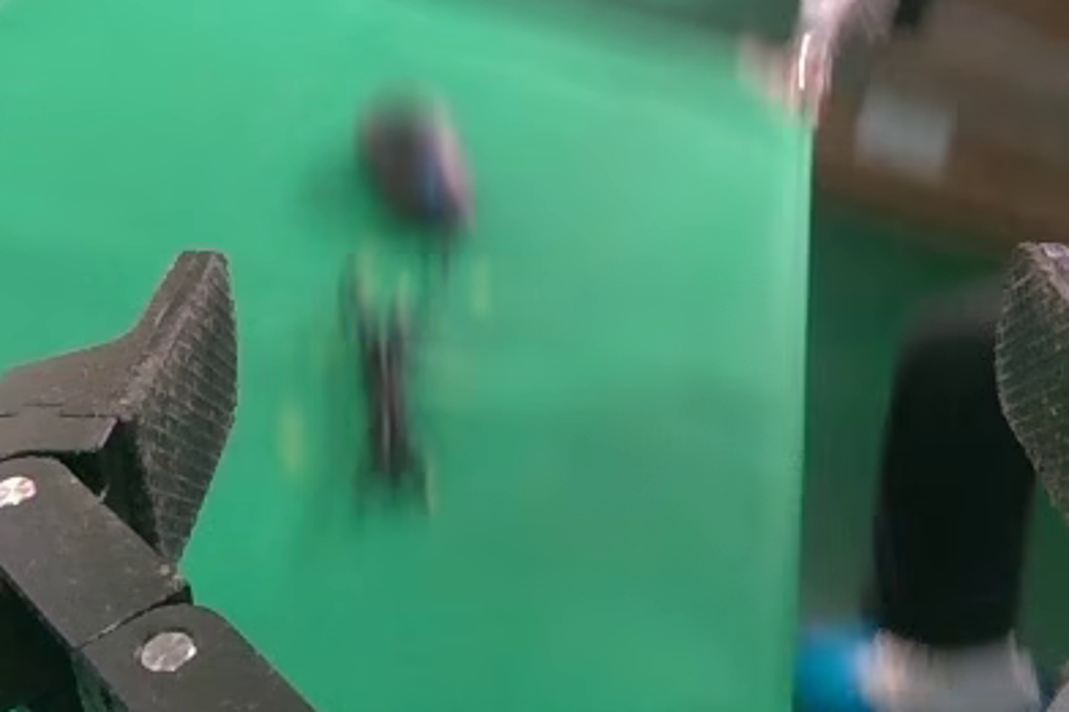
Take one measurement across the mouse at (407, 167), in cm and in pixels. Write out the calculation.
True size ≈ 4.7 cm
Edge pixels: (364, 167), (467, 167)
Size in the image = 467 − 364 = 103 px
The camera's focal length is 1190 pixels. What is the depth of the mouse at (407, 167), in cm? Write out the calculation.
Distance = focal length × true size ÷ size in the image = 1190 × 4.7 ÷ 103 = 54.3 cm
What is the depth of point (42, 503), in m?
0.10
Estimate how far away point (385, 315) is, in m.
0.48
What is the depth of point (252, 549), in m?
0.41
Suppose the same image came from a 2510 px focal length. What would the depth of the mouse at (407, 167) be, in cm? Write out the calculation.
Distance = focal length × true size ÷ size in the image = 2510 × 4.7 ÷ 103 = 114.5 cm
